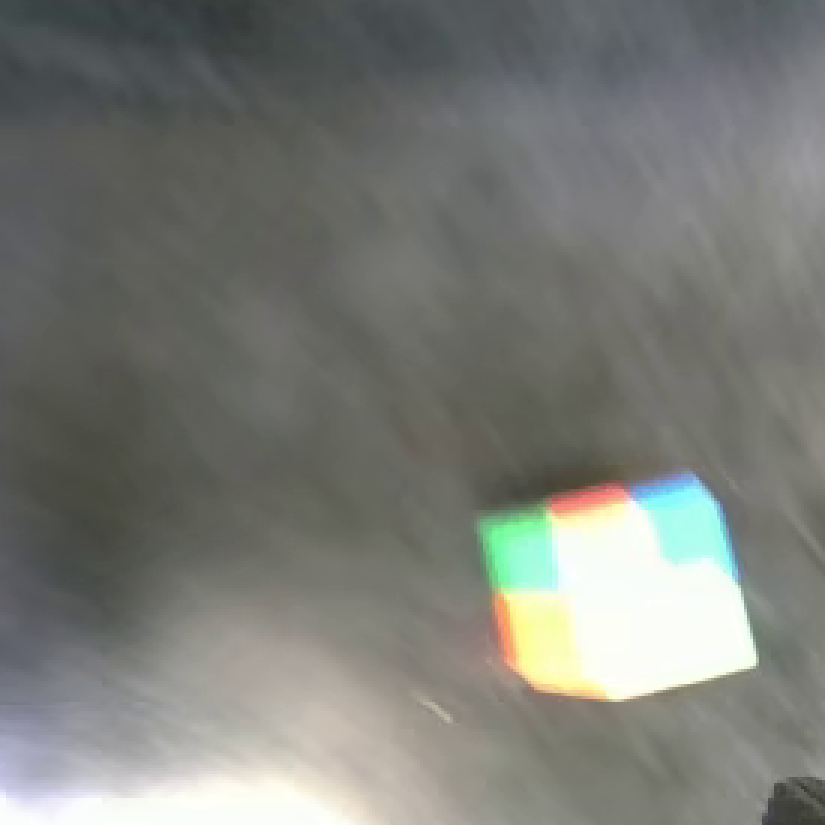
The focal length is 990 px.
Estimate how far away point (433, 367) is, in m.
0.33
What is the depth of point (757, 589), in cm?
34.3
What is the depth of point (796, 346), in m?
0.36
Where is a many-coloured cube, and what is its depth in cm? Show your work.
Position in the image: (619, 586)
Opposite edges: (497, 619), (734, 563)
Size in the image = √((734 − 497)² + (619 − 563)²) = 244 px
Physical size ≈ 7.3 cm
Depth = focal length × physical size / size in the image = 990 × 7.3 / 244 = 29.6 cm
